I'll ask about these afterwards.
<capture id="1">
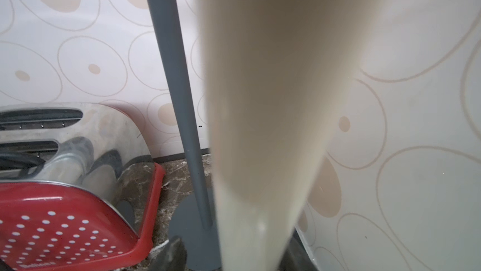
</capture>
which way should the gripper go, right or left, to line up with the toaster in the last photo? left
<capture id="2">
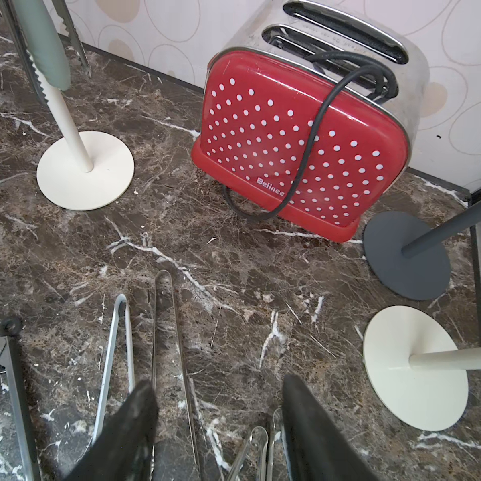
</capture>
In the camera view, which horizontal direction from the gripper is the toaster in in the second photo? right
